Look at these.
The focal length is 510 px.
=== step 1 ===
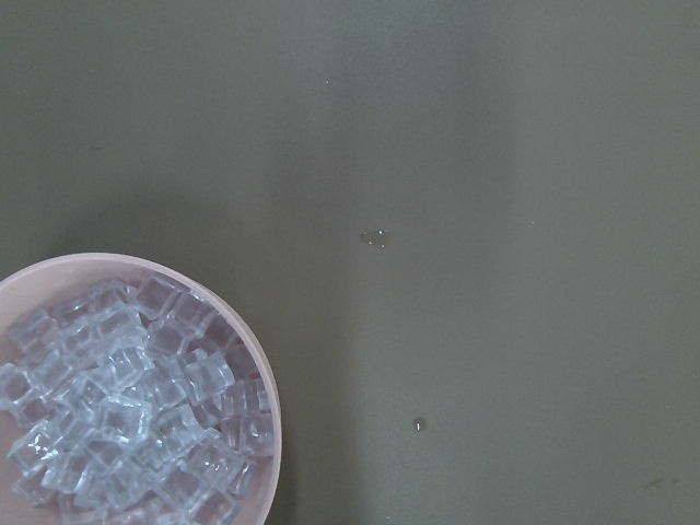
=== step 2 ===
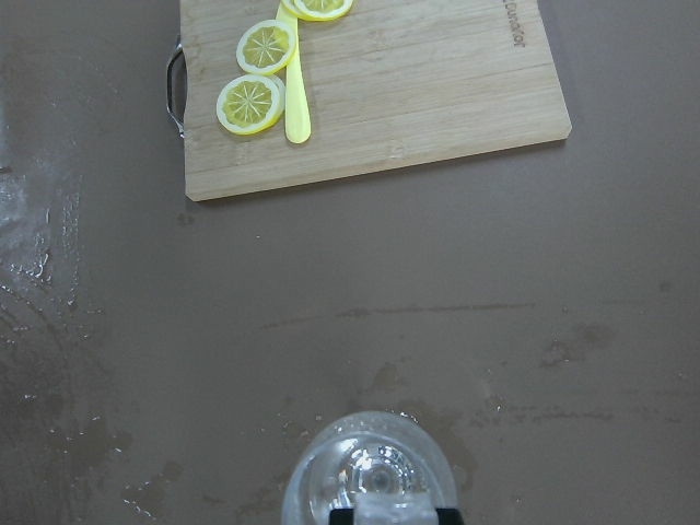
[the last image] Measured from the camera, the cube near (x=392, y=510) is 5.8 inches away.
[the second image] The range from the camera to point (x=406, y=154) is 16.6 inches.
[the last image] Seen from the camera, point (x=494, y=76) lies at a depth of 16.9 inches.
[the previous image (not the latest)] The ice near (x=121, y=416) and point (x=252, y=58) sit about 10.1 inches from each other.
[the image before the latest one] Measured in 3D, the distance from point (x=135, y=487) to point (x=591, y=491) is 11.8 inches.
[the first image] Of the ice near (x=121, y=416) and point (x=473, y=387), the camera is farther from point (x=473, y=387).
